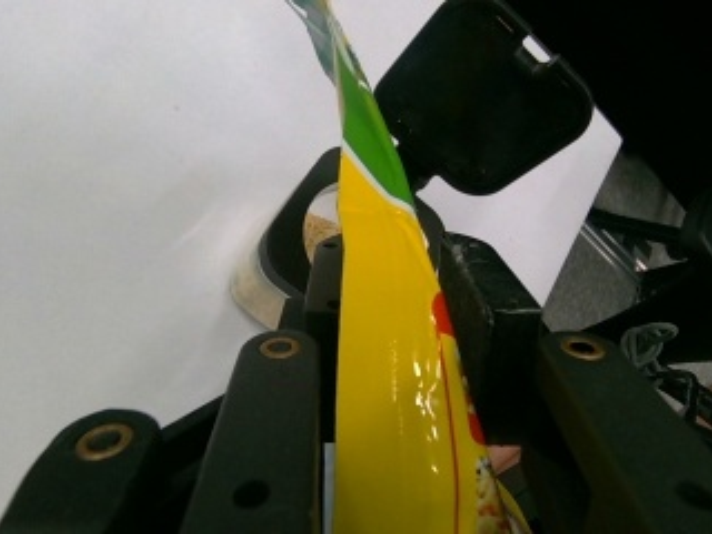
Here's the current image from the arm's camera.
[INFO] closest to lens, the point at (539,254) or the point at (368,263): the point at (368,263)
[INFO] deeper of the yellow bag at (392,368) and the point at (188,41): the point at (188,41)
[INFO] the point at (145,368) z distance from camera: 0.237 m
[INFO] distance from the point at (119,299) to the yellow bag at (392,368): 0.203 m
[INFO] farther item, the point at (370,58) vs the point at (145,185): the point at (370,58)
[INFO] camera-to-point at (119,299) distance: 0.240 m
